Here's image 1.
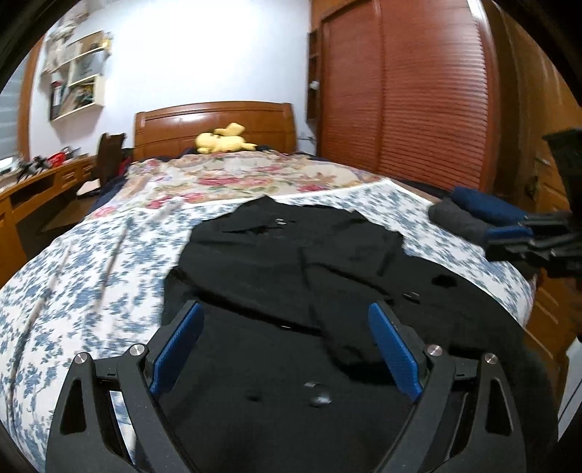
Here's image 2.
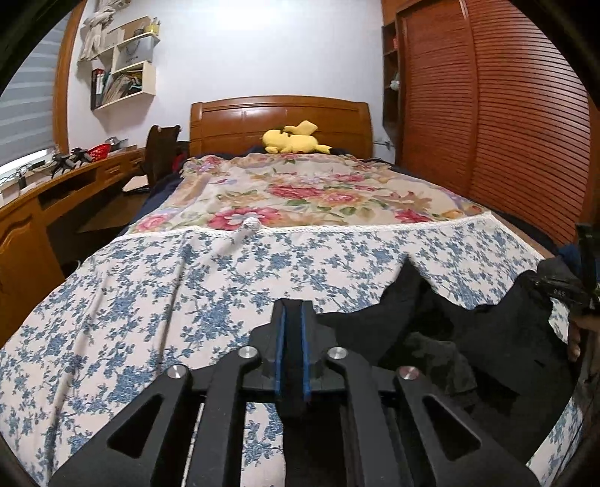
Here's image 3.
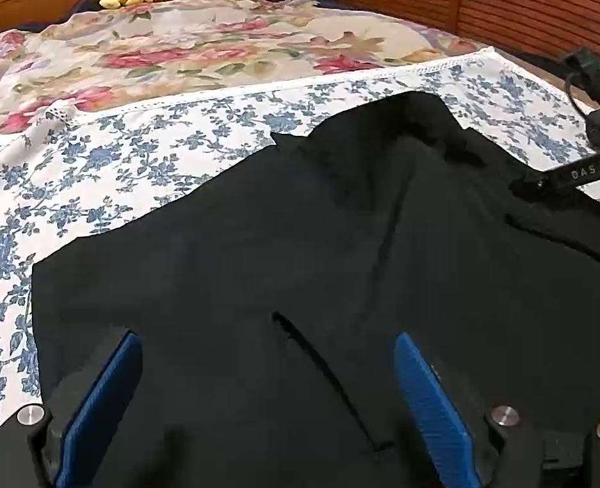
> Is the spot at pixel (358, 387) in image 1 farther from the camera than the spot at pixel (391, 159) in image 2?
No.
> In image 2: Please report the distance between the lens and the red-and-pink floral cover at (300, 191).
About 879mm.
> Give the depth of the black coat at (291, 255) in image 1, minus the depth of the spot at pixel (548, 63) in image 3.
-304mm.
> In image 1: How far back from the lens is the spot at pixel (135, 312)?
About 250mm.
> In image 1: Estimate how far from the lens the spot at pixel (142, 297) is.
About 278mm.
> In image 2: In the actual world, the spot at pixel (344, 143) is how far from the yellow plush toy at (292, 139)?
About 450mm.
